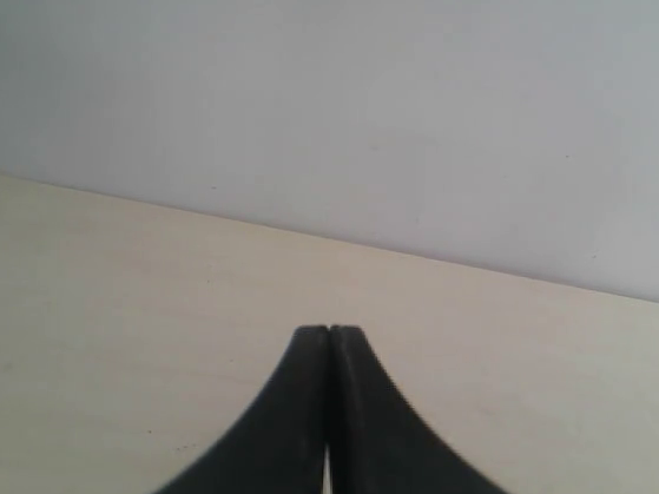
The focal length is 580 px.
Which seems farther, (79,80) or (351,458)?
(79,80)

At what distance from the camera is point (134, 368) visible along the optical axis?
1.431 feet

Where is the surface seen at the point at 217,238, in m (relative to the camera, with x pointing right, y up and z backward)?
(-0.125, 0.009, -0.645)

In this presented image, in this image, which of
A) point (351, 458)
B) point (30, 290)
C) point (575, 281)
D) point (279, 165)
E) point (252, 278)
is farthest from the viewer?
point (575, 281)

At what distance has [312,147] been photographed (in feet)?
2.191

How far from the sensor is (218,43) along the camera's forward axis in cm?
60.1

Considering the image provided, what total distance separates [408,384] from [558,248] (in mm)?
370

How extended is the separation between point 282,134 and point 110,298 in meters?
0.267

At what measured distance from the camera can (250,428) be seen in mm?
80

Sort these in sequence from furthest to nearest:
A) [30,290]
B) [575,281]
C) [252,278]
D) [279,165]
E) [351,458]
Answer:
1. [575,281]
2. [279,165]
3. [252,278]
4. [30,290]
5. [351,458]

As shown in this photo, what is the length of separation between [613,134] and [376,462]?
2.352ft

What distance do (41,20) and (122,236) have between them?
0.231 metres

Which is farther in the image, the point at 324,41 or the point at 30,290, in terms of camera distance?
the point at 324,41

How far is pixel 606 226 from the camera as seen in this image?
752 mm

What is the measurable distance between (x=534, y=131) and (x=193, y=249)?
413 mm

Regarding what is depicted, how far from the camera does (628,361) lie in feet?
2.063

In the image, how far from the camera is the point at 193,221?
67.3 centimetres

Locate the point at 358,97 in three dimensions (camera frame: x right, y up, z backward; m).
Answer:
(0.033, 0.168, -0.641)

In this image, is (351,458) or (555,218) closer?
(351,458)

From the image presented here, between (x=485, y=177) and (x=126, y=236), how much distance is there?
16.46 inches

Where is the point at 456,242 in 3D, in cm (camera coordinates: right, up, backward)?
(16.3, 0.6, -74.7)

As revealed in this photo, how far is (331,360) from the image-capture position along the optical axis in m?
0.101

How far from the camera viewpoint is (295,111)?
0.644 metres
